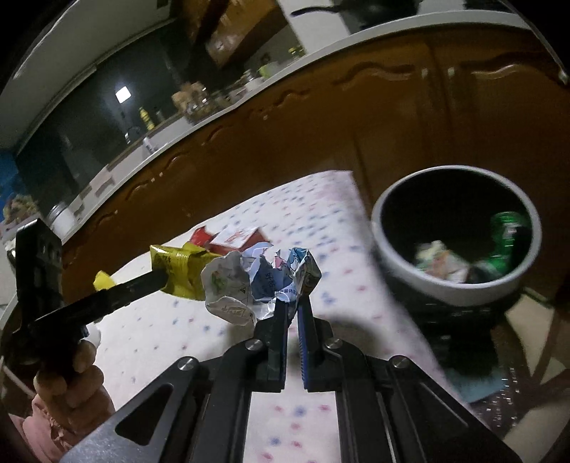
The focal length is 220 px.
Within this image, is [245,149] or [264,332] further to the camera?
[245,149]

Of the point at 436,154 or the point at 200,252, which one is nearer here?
the point at 200,252

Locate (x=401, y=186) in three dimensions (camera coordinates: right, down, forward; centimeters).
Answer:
(15.0, -7.7, 25.9)

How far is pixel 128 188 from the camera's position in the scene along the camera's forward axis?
1.140 m

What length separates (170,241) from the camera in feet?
1.811

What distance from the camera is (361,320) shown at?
0.176 meters

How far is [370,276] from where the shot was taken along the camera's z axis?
208 mm

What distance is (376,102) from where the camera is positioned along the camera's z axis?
20.48 inches

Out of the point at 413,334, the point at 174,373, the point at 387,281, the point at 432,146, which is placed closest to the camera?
the point at 174,373

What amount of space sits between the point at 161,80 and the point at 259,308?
236.8 centimetres

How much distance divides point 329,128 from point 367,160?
20.5 centimetres

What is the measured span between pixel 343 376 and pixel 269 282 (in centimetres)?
7.0

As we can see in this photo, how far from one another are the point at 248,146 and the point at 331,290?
4.870 ft

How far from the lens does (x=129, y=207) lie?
1.184 meters

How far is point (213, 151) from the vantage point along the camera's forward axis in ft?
4.423

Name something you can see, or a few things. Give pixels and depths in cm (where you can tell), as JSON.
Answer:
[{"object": "bin", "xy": [459, 292], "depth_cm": 13.3}, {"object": "green can", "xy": [507, 231]}, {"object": "crumpled paper ball", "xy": [256, 281], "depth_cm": 12.3}]

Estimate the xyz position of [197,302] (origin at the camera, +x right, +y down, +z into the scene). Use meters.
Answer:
(-0.135, 0.086, 0.298)

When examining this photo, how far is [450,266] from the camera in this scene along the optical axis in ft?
0.560
